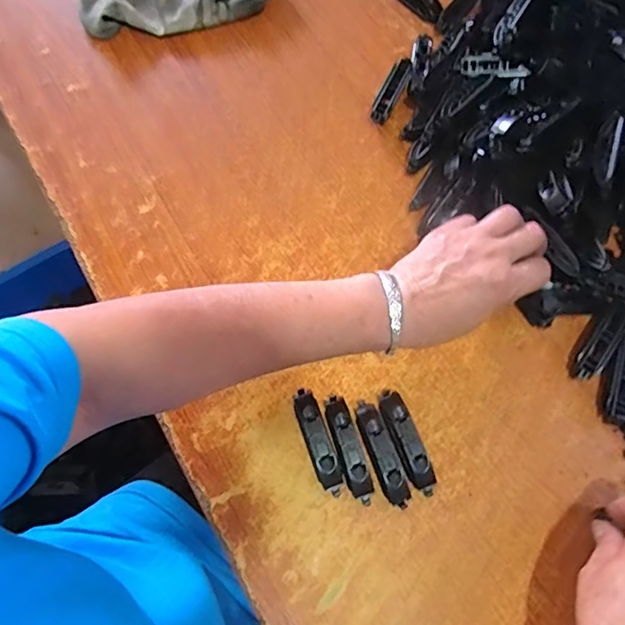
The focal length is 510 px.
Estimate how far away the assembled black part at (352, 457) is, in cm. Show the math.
Opposite edges: (332, 396), (367, 504)
Real size: about 8.7 cm
Apparent size = sqrt((367 - 332)^2 + (504 - 396)^2) = 114 px
Depth = focal length * real size / apparent size = 510 * 8.7 / 114 = 38.9 cm
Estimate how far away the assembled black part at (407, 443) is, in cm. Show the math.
Opposite edges: (386, 390), (431, 495)
Real size: about 8.8 cm
Apparent size = sqrt((431 - 386)^2 + (495 - 390)^2) = 114 px
Depth = focal length * real size / apparent size = 510 * 8.8 / 114 = 39.4 cm
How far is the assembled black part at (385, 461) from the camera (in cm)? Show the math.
Opposite edges: (363, 402), (403, 507)
Real size: about 8.6 cm
Apparent size = sqrt((403 - 363)^2 + (507 - 402)^2) = 112 px
Depth = focal length * real size / apparent size = 510 * 8.6 / 112 = 39.2 cm
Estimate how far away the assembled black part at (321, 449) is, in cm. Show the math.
Opposite edges: (300, 389), (337, 496)
Real size: about 8.7 cm
Apparent size = sqrt((337 - 300)^2 + (496 - 389)^2) = 113 px
Depth = focal length * real size / apparent size = 510 * 8.7 / 113 = 39.3 cm
